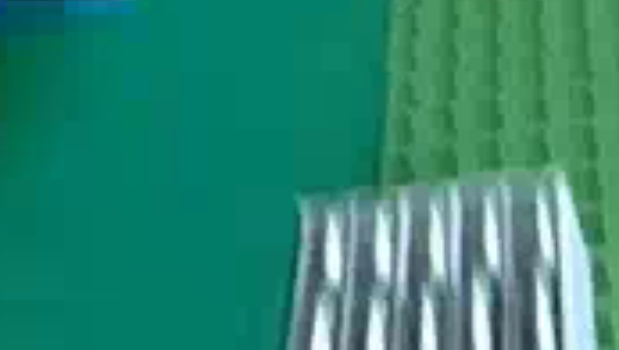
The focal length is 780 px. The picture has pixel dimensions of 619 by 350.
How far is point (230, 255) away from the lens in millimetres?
560

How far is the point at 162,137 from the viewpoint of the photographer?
1.687 feet

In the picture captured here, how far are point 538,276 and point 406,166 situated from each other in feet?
1.077

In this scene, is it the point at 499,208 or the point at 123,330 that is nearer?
the point at 123,330

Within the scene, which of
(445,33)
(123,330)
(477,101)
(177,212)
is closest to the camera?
(123,330)

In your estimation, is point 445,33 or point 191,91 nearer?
point 191,91

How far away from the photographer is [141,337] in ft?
1.532

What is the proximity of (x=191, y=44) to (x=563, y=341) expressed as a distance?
32.3 cm

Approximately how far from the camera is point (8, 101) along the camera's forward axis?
1.359ft

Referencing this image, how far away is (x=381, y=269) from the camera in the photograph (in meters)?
0.588

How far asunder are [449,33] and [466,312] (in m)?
0.460

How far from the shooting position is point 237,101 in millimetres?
599

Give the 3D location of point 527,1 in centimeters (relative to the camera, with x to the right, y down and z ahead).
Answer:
(25.3, -20.3, 88.0)

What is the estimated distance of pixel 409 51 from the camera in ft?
2.998

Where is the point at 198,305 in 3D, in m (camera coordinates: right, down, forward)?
(-0.068, 0.084, 0.518)

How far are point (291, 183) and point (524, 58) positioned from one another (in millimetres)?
340

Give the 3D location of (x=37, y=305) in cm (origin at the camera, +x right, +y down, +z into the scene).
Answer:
(-12.8, 6.4, 40.7)

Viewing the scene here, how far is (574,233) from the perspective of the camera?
599mm

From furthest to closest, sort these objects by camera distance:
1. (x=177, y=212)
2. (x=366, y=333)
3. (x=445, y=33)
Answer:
(x=445, y=33)
(x=366, y=333)
(x=177, y=212)

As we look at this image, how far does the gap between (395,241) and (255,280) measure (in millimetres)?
108

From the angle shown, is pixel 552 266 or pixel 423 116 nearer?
pixel 552 266

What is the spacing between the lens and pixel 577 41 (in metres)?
0.819

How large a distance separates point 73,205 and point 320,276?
8.73 inches
